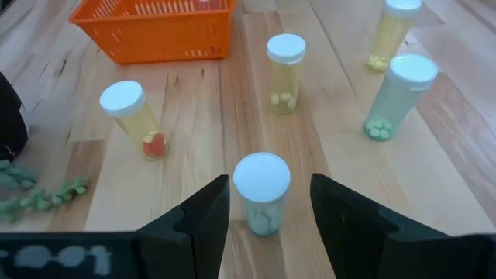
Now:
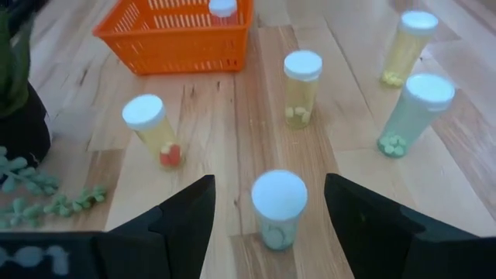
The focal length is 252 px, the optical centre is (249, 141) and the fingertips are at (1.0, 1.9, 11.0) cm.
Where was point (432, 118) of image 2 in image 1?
[415, 99]
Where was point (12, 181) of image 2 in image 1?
out of view
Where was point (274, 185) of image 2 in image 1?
[257, 167]
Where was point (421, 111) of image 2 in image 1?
[404, 91]
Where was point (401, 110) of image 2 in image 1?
[386, 92]
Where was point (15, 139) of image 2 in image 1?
out of view
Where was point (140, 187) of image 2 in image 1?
[123, 177]
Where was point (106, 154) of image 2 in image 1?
[87, 145]
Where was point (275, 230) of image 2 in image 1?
[260, 215]
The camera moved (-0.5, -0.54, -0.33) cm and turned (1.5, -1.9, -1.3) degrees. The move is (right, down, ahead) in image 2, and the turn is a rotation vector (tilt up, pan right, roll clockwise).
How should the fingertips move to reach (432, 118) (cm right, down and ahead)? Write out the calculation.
In image 1: (415, 99)
Lens distortion: small
With the camera's turn undone = (415, 99) rotated by (-1.5, 1.9, 1.3) degrees = (427, 109)
Shift in y = 109 − 118 = -9 px, too small to triangulate
Depth by eye ≈ 15.4 cm
Right of the camera ≈ 11.3 cm
Down from the camera ≈ -1.5 cm
Offset = (right, down, depth) − fingertips = (11.3, -1.5, 15.4) − (1.0, 1.9, 11.0) = (10.3, -3.4, 4.4) cm
Is that point where the fingertips would close? no
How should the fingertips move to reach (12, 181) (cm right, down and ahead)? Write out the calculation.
In image 1: out of view, so can't triangulate
Depth by eye ≈ 17.1 cm
Right of the camera ≈ -16.4 cm
Down from the camera ≈ 2.8 cm
Offset = (right, down, depth) − fingertips = (-16.4, 2.8, 17.1) − (1.0, 1.9, 11.0) = (-17.4, 0.9, 6.1) cm
Is that point where the fingertips would close? no
